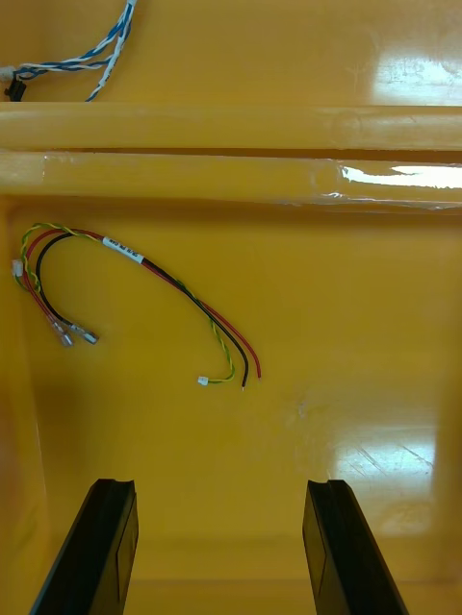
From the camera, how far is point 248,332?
0.225 meters

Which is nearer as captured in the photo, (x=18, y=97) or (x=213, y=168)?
(x=213, y=168)

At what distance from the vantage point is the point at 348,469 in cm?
25.3

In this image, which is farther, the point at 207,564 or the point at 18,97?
the point at 207,564

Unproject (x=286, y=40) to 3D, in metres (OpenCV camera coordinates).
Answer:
(0.031, -0.130, 0.183)

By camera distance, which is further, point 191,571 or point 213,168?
point 191,571

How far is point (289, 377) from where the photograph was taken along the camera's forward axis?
0.233 metres

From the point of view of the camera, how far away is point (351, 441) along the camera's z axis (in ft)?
0.810

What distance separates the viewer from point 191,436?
0.799 feet

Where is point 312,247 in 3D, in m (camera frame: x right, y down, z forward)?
(0.050, -0.033, 0.212)

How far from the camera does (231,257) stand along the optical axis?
21.2cm

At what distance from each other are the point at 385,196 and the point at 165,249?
0.379 feet

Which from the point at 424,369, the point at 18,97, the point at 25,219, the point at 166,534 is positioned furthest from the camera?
the point at 166,534

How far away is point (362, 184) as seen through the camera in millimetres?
141

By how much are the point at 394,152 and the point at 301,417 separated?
164 mm

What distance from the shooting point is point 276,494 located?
10.13 inches

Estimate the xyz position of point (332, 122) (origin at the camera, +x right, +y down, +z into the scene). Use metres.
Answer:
(0.039, -0.066, 0.135)

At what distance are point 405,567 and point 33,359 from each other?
30.1 centimetres

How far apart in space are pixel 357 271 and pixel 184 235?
100mm

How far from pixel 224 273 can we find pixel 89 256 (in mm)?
76

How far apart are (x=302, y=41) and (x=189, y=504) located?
11.12 inches

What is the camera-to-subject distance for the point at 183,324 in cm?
22.2

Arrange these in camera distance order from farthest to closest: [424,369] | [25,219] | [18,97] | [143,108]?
[424,369]
[25,219]
[18,97]
[143,108]
